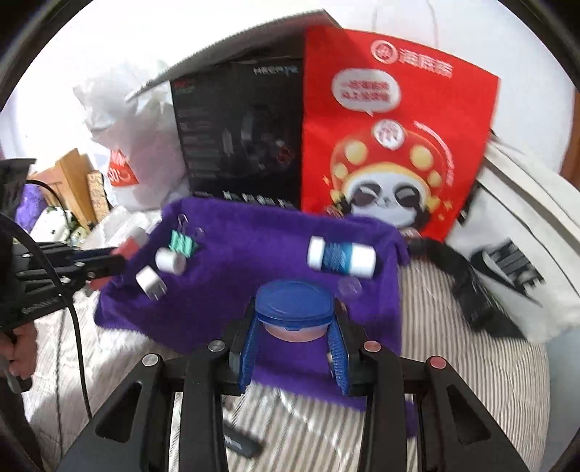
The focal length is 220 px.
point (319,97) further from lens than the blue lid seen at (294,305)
yes
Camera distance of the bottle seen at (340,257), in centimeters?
24.5 centimeters
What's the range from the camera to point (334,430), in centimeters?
14.7 centimeters
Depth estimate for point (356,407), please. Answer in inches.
6.0 inches
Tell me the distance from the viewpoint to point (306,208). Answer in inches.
12.6 inches
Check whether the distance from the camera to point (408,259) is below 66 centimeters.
yes
